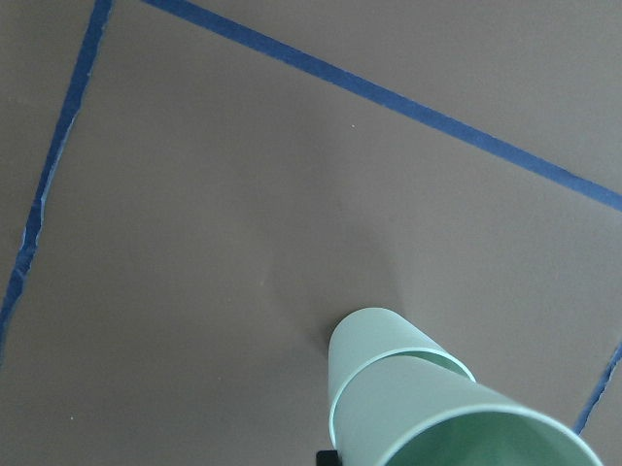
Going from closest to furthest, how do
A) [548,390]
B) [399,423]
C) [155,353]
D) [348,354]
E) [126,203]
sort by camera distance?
1. [399,423]
2. [348,354]
3. [126,203]
4. [155,353]
5. [548,390]

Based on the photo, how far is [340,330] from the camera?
278 millimetres

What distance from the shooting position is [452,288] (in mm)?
299

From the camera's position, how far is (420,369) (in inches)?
7.58

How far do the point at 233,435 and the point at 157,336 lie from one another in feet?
0.282

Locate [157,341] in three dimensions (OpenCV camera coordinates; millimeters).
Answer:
(-97, 67, 286)

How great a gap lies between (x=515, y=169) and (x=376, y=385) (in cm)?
17.7

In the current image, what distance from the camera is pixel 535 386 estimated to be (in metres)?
0.320

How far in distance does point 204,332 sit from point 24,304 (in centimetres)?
10.8

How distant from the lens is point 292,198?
0.276m

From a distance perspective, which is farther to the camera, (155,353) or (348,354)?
(155,353)

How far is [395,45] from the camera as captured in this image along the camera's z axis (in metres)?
0.265

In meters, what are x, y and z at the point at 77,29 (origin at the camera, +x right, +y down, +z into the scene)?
(-0.128, -0.113, 0.246)

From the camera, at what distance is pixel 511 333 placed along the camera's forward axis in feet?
1.015

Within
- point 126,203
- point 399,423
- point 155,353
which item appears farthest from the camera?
point 155,353

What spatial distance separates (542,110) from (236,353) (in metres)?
0.247

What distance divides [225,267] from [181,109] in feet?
0.319

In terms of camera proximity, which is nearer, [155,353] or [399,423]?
[399,423]

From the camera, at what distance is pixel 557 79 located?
0.278 meters

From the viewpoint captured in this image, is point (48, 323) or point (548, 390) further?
point (548, 390)

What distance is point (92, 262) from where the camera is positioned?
0.272m

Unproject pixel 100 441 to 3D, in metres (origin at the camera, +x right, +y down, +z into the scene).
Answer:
(-0.138, 0.135, 0.296)

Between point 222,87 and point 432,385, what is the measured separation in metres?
0.193
